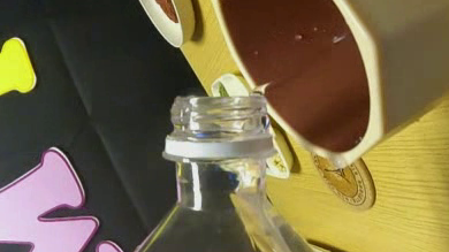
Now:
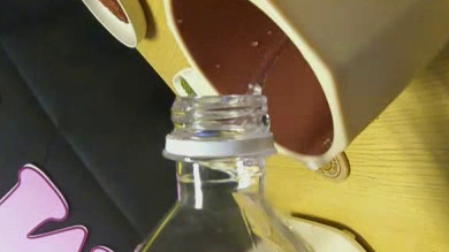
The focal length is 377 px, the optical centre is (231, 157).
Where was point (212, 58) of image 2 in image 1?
[250, 40]
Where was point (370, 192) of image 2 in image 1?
[390, 225]
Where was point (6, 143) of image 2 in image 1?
[36, 123]
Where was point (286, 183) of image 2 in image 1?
[305, 206]
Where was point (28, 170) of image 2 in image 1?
[52, 153]
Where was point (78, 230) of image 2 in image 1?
[90, 221]
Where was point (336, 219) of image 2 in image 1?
[351, 250]
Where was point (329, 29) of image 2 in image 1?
[379, 0]
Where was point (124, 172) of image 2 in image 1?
[142, 172]
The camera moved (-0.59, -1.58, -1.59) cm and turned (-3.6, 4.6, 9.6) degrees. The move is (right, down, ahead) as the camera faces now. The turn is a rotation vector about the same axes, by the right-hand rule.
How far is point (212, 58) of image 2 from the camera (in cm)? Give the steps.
Match in image 1: (250, 40)
Lens distortion: too large to triangulate
Estimated depth ~ 18.3 cm
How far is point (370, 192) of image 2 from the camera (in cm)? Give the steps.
Match in image 1: (390, 225)
Lens distortion: too large to triangulate
Estimated depth ~ 40.7 cm
